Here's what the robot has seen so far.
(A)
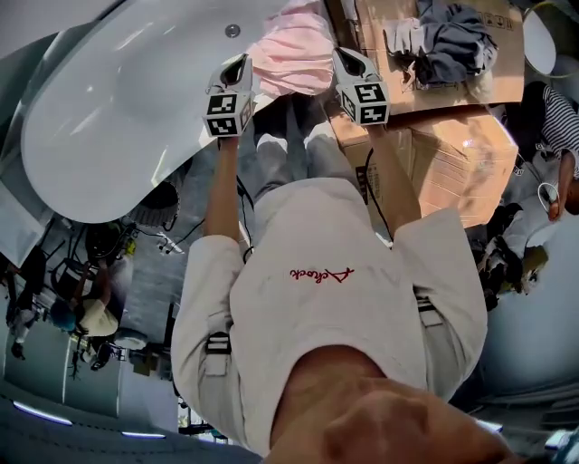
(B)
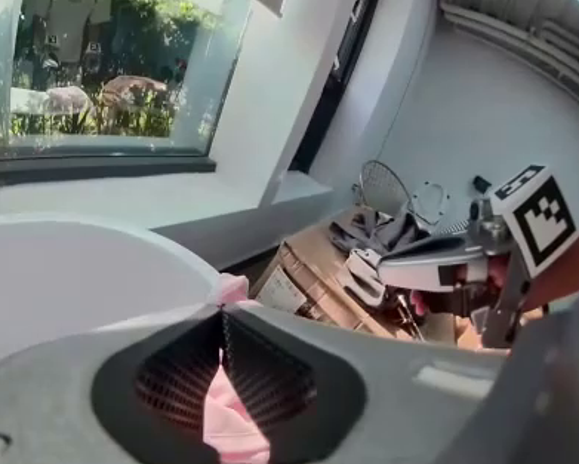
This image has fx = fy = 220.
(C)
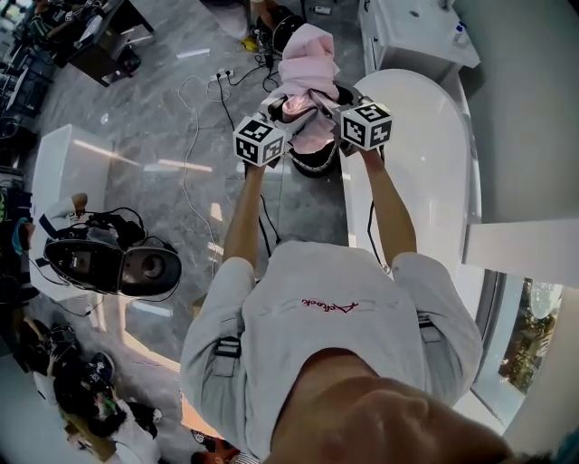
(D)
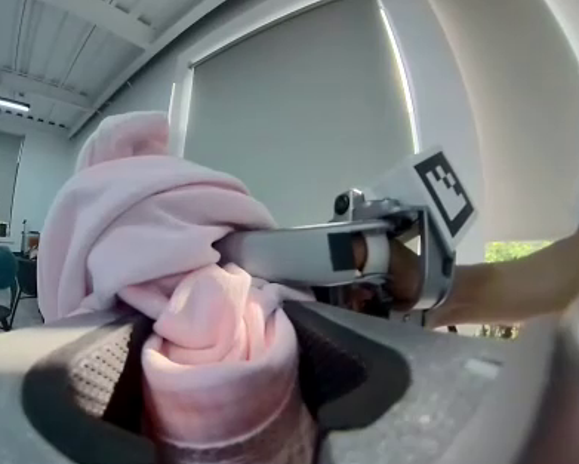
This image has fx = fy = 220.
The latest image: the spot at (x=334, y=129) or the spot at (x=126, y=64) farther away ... the spot at (x=126, y=64)
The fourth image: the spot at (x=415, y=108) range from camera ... 88.9 centimeters
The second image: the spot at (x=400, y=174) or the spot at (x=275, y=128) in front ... the spot at (x=275, y=128)
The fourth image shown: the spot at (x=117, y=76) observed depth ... 159.7 centimeters
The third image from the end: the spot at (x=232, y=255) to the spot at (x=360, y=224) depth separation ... 23.4 centimeters
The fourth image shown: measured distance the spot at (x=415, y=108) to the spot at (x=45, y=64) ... 364.7 centimeters
